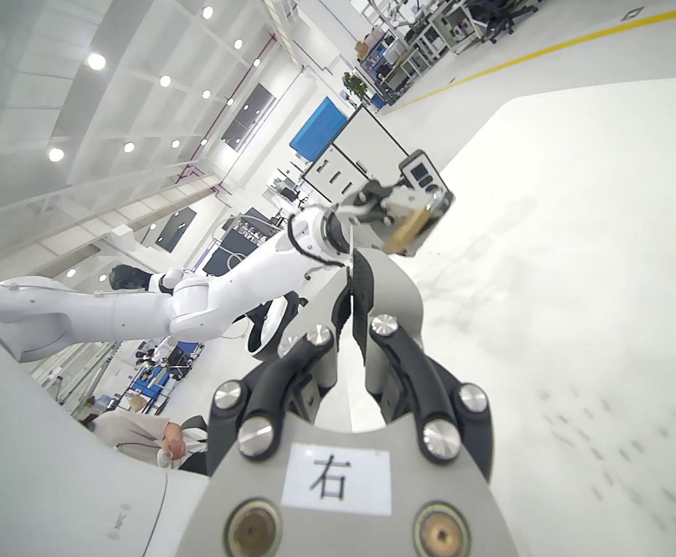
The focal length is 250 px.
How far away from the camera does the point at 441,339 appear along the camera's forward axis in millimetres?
327

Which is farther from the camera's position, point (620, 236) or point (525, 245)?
point (525, 245)

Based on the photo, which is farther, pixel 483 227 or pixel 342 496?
pixel 483 227

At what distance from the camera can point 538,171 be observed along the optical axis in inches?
13.71

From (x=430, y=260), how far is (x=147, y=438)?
5.569 ft

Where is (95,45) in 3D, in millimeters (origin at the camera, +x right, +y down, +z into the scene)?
(-3425, -3001, 2876)

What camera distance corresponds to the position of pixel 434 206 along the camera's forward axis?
0.704 feet

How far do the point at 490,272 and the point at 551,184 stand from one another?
0.451 ft

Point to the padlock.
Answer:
(404, 227)

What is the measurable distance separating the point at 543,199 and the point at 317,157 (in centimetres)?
197.8

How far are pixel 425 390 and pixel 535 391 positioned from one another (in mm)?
209

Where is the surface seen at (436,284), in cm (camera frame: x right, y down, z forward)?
(13.7, 2.5, 39.2)

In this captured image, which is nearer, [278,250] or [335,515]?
[335,515]

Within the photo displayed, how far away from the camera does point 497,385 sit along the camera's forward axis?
9.48 inches

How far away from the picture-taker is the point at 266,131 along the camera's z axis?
261.15 inches

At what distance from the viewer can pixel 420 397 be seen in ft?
0.234

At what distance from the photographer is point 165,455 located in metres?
1.137

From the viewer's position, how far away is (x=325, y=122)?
2.032m
